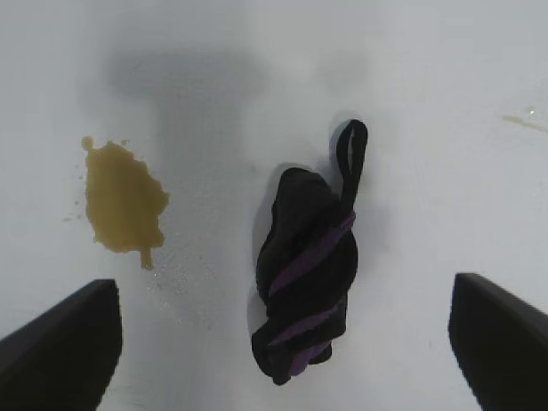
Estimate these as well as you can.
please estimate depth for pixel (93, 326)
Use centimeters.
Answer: 10.7 centimeters
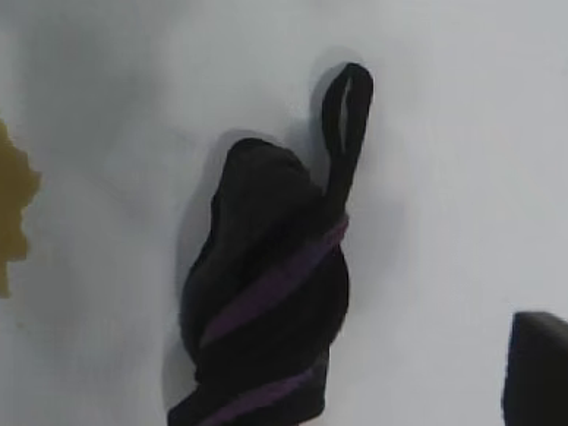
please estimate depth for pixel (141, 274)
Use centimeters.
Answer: 26.8 centimeters
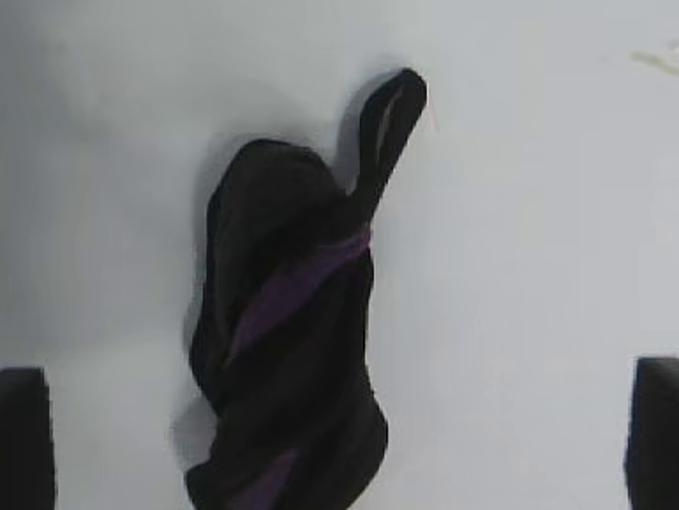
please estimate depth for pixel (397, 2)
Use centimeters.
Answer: 25.8 centimeters
